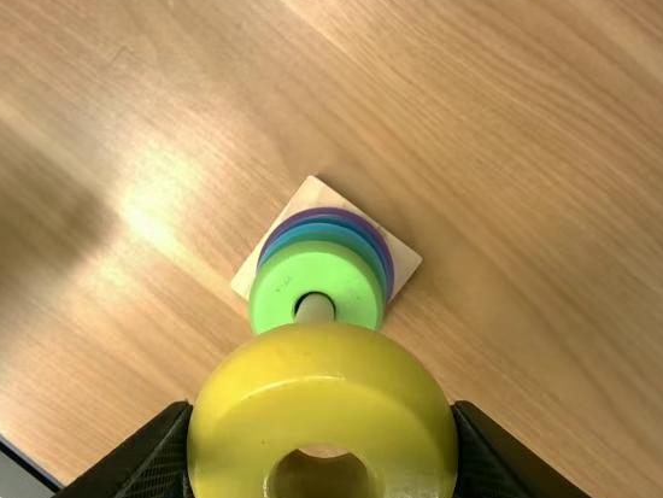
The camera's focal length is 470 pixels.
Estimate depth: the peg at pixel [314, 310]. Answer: ~16.7 cm
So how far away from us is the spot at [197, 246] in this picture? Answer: ~29.7 cm
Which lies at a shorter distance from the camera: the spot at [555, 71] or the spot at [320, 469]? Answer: the spot at [320, 469]
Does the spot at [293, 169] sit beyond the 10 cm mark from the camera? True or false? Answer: true
